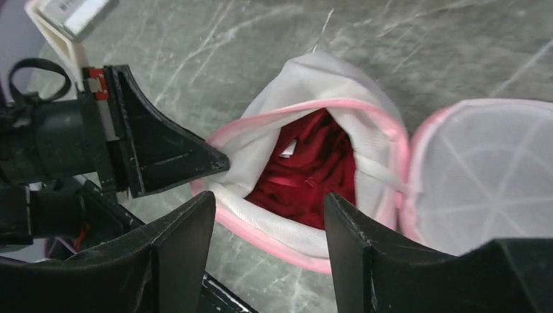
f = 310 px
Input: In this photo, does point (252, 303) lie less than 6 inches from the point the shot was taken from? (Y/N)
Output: N
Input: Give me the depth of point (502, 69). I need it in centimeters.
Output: about 25 centimeters
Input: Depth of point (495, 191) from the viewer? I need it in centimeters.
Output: about 24 centimeters
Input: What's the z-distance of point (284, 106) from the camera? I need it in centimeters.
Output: about 26 centimeters
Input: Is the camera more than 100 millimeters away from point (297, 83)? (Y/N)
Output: Y
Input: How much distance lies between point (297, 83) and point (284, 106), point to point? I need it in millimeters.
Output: about 21 millimeters
